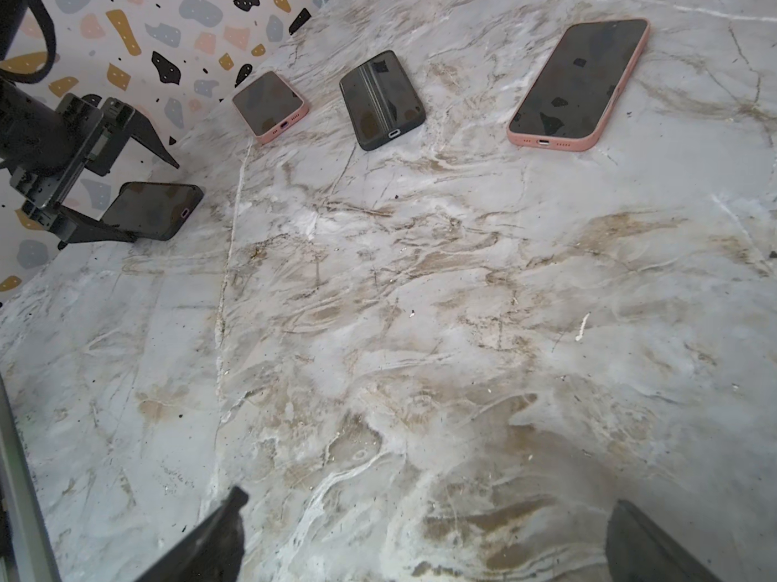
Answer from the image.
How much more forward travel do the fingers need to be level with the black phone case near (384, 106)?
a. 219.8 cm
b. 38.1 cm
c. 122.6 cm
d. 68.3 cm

b.

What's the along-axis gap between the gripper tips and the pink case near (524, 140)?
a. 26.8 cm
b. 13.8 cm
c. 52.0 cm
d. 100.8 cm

a.

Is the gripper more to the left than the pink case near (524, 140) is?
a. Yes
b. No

a.

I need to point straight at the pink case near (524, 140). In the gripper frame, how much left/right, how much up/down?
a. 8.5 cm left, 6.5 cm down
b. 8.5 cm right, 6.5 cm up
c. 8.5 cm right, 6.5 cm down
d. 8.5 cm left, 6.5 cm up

b.

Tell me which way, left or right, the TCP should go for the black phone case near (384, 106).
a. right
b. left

b.

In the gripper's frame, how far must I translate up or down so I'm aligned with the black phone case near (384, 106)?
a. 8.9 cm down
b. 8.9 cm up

b.

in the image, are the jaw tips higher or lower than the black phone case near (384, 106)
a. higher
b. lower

b.

